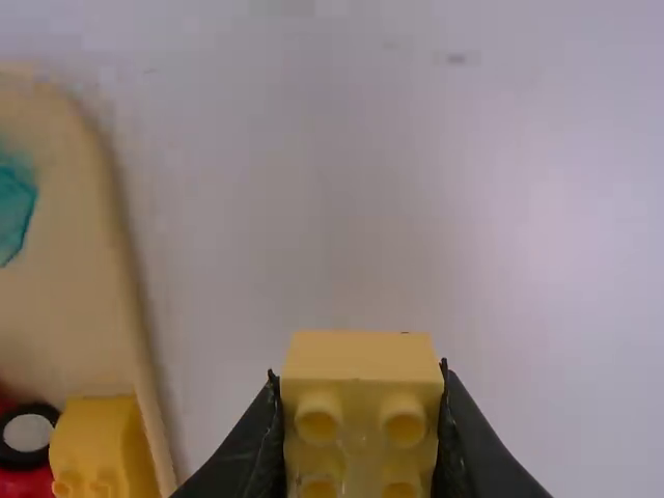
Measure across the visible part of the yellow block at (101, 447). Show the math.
True span: about 3.6 cm
Endpoints: (50, 447), (147, 447)
Apparent span = 147 - 50 = 97 px
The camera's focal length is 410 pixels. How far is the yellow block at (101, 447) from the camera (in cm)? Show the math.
Depth = focal length * true span / apparent span = 410 * 3.6 / 97 = 15.2 cm
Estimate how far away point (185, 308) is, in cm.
16.0
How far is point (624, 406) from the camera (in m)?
0.144
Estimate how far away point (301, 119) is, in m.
0.136
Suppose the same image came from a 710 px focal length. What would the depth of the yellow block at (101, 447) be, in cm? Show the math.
Depth = focal length * true span / apparent span = 710 * 3.6 / 97 = 26.4 cm
